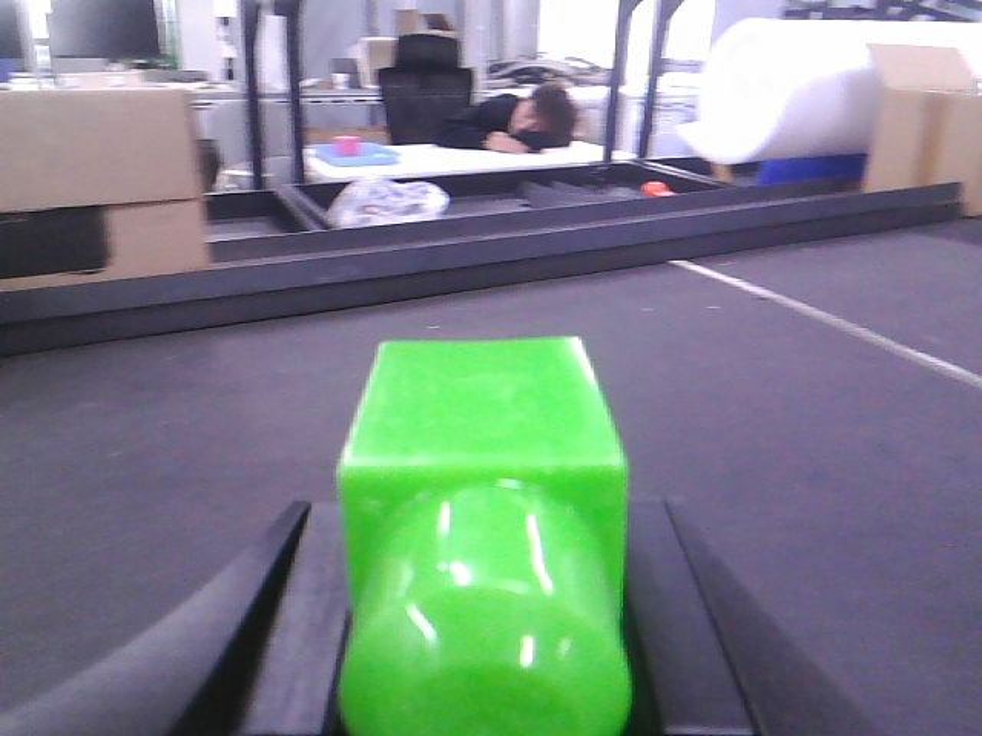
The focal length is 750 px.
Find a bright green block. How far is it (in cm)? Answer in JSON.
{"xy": [482, 471], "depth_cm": 9.2}
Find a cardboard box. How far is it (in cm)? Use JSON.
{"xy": [929, 121], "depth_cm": 159.7}
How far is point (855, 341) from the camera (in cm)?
99.0
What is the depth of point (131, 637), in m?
0.509
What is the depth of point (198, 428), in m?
0.765
